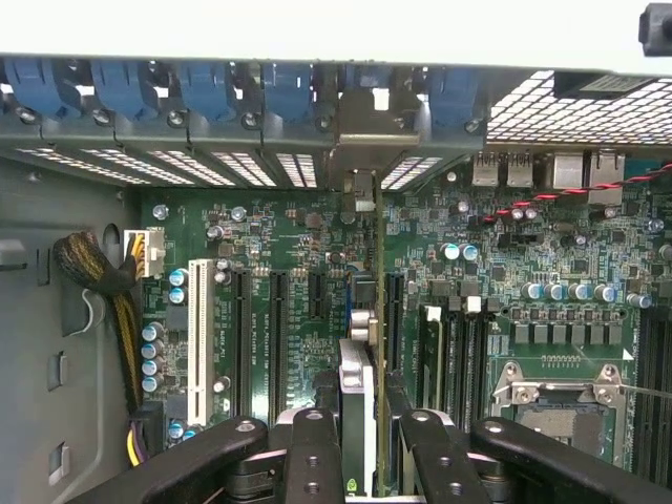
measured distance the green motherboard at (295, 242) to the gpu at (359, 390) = 11.3 centimeters
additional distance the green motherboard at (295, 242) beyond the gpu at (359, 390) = 9.9 centimeters
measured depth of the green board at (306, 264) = 22.4 centimeters
